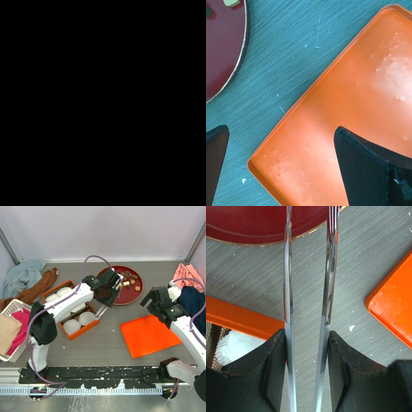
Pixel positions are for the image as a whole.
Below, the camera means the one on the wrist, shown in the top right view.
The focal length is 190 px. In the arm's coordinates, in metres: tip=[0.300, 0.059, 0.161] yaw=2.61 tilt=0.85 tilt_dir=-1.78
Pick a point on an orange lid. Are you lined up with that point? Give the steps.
Orange lid: pixel (385, 87)
Where the gripper would land if lowered vertically: (314, 112)
Error right in the picture ≈ 0.097 m
Error up in the picture ≈ 0.037 m
Picture right, in the arm's axes = (cos(yaw), sin(yaw)) = (cos(2.61), sin(2.61)) = (-0.862, 0.507)
Picture up, in the arm's axes = (-sin(yaw), cos(yaw)) = (-0.507, -0.862)
Move = error right × picture right + error up × picture up = 0.097 × (-0.862, 0.507) + 0.037 × (-0.507, -0.862) = (-0.102, 0.017) m
New position = tip + move = (0.300, 0.059) + (-0.102, 0.017) = (0.198, 0.076) m
Distance to move = √((-0.102)² + 0.017²) = 0.103 m
Lined up (within 0.02 m)? 0.103 ≥ 0.02, so no
